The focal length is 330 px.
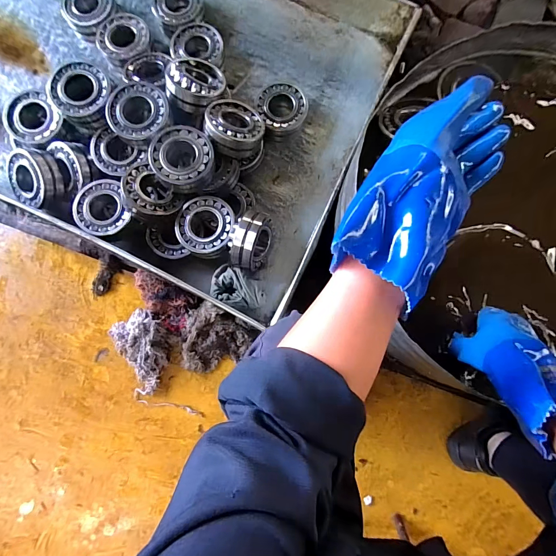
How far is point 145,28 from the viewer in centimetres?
69.0

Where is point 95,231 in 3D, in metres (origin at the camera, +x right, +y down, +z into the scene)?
(-0.337, -0.086, 0.606)

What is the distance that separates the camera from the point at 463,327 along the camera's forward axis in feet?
1.607

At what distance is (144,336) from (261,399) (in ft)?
1.846

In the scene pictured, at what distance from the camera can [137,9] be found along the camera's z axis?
0.732m

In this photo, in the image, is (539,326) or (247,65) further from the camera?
(247,65)

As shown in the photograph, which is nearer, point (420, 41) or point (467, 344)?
point (467, 344)

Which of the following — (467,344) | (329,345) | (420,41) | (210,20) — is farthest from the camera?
(420,41)

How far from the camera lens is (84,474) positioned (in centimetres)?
74.3

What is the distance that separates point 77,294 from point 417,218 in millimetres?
788

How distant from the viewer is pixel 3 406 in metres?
0.764

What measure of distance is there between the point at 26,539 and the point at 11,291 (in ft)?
1.822

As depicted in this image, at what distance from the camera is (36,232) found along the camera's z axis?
796 mm

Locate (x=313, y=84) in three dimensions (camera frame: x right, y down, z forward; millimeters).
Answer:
(79, -429, 729)

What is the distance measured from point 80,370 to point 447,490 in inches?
34.65

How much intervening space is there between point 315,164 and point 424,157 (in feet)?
1.585

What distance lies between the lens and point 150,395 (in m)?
0.758

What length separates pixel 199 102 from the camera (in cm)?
62.8

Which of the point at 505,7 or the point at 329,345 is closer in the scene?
the point at 329,345

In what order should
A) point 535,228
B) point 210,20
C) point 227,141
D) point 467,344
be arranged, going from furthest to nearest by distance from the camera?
point 210,20 > point 227,141 > point 535,228 > point 467,344

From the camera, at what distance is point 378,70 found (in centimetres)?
72.2

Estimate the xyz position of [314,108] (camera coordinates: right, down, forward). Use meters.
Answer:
(0.079, -0.372, 0.724)

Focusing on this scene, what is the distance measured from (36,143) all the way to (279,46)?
0.544m
